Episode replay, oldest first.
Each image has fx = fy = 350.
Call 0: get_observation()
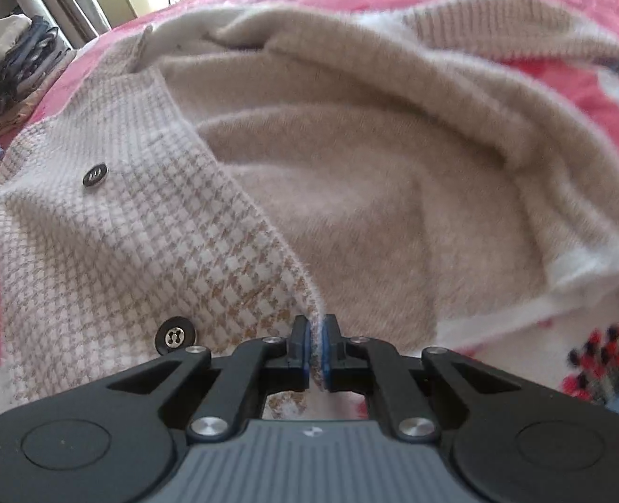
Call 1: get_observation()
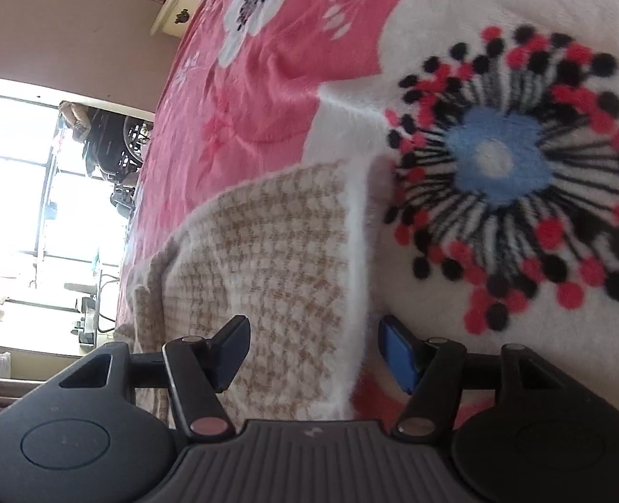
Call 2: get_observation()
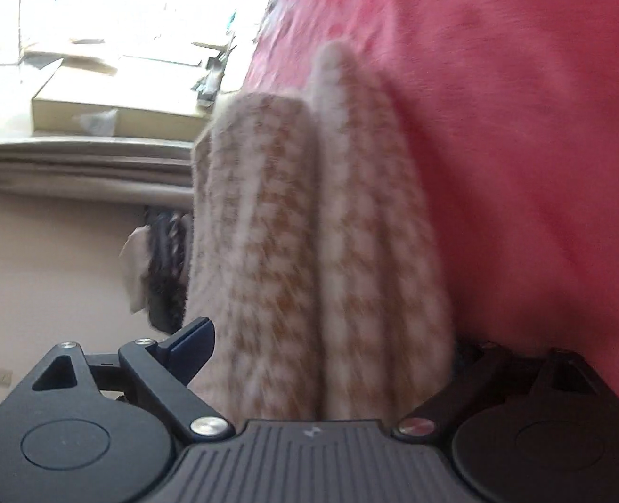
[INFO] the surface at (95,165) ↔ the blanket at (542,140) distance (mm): 1978
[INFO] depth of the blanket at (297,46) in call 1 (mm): 256
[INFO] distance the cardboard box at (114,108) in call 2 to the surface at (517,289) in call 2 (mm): 2234
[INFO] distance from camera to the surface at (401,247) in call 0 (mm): 189
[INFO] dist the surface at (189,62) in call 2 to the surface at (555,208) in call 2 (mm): 2767
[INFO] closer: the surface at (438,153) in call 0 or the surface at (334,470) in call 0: surface at (334,470) in call 0
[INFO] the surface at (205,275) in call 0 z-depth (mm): 158
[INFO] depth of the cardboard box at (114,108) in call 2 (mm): 1745
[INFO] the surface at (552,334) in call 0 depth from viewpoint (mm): 142
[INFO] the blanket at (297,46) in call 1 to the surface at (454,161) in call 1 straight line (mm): 193
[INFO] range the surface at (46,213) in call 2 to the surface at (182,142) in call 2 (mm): 924
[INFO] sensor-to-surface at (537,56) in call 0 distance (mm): 281
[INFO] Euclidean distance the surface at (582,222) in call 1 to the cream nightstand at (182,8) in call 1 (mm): 1444
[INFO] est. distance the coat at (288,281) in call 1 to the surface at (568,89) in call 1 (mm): 171
